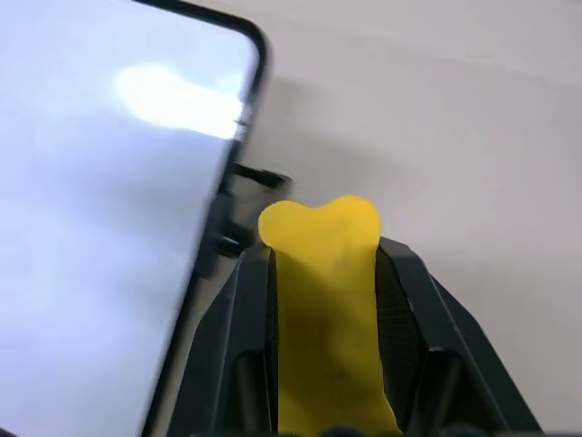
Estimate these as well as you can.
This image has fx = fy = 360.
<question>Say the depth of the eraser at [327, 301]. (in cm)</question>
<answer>Approx. 8.9 cm</answer>
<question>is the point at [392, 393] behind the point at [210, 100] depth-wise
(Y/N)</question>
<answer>N</answer>
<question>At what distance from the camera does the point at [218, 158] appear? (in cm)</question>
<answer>Approx. 13.5 cm</answer>
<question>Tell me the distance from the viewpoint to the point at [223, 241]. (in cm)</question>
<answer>Approx. 13.5 cm</answer>
